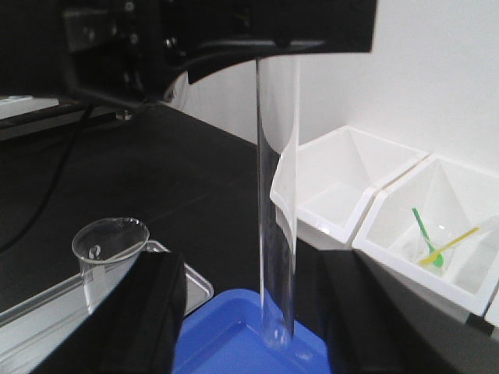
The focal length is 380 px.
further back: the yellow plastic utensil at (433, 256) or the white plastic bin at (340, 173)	The white plastic bin
